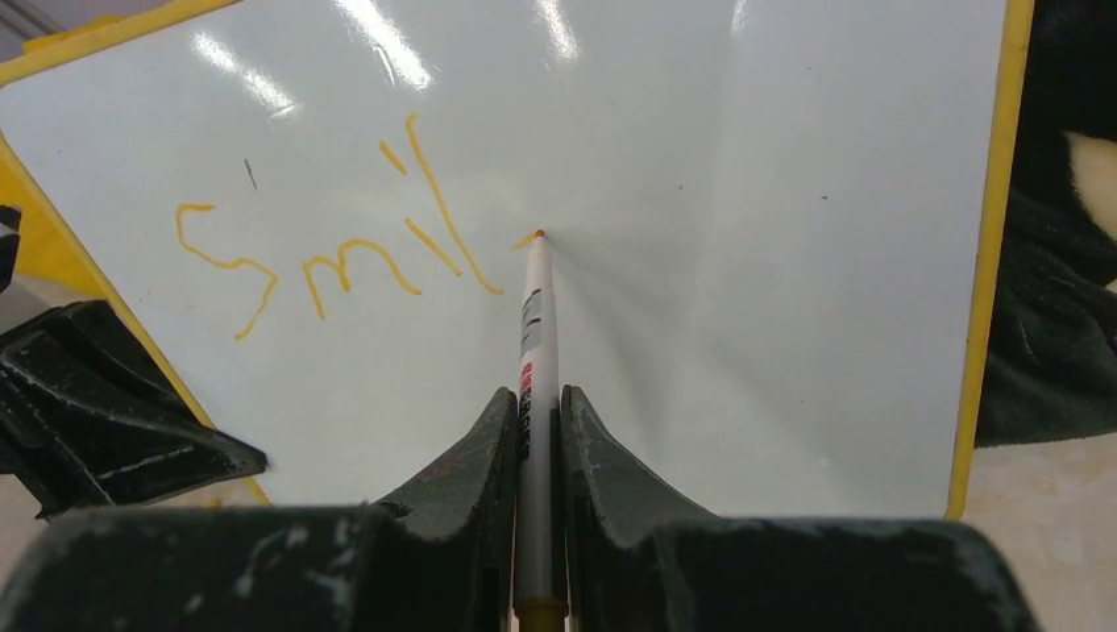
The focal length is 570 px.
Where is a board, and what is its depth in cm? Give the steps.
Pixel: (297, 158)
Opposite edges: (86, 258), (996, 258)
Size in pixels = 996 - 86 = 910 px
Physical size ~ 34.9 cm
Depth = focal length * physical size / size in pixels = 570 * 34.9 / 910 = 21.9 cm
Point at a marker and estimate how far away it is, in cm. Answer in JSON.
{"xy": [540, 543], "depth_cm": 10.1}
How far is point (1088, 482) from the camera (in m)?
0.266
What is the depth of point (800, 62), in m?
0.160
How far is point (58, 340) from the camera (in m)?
0.277
